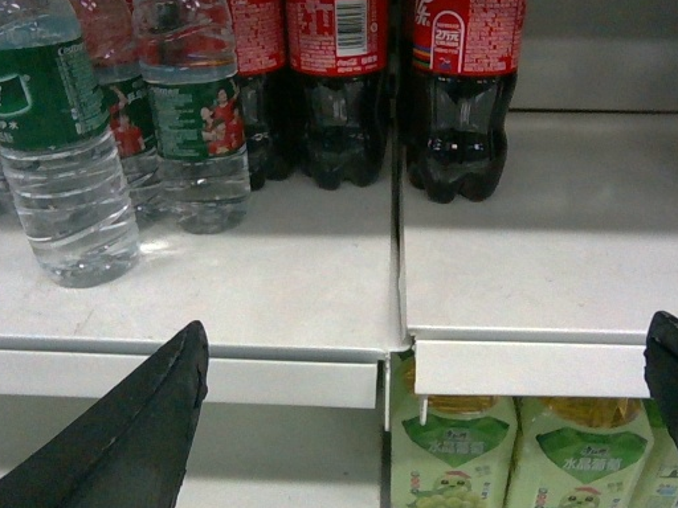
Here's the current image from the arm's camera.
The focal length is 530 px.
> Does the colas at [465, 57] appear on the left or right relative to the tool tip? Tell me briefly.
Confirmed: right.
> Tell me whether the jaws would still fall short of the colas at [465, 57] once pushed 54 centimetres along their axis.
No.
